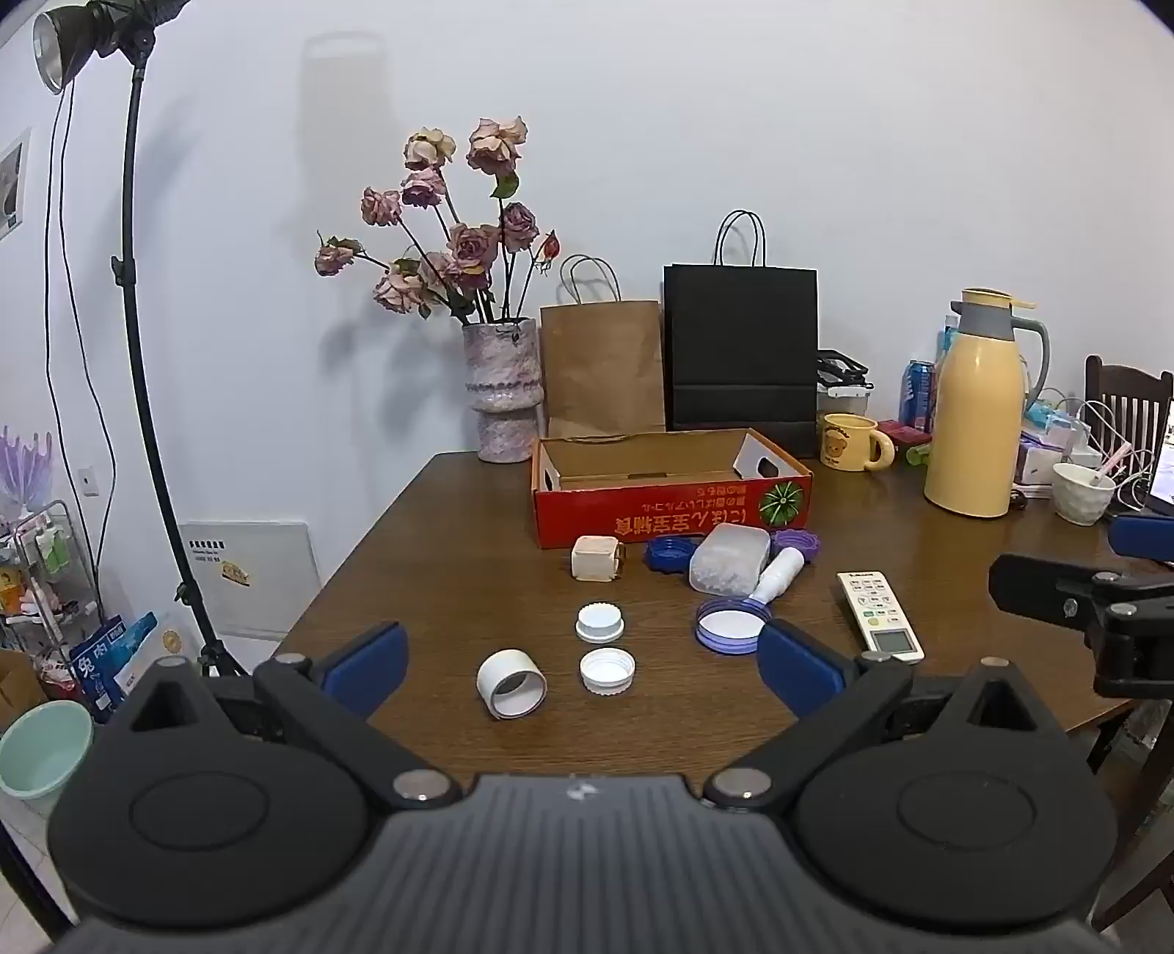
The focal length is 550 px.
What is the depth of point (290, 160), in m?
0.846
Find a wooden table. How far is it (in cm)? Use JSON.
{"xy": [439, 514], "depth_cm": 74.1}
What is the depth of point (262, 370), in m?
1.004
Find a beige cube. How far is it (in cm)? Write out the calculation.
Pixel: (596, 559)
Edge pixels: (570, 559), (620, 559)
Span in the image = 620 - 570 = 50 px
True span: about 5.0 cm
Depth = focal length * true span / span in the image = 550 * 5.0 / 50 = 55.0 cm
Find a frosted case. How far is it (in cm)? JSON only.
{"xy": [728, 559], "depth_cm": 50.3}
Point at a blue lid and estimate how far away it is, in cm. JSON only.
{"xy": [729, 624], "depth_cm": 45.9}
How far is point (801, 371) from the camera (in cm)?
86.6
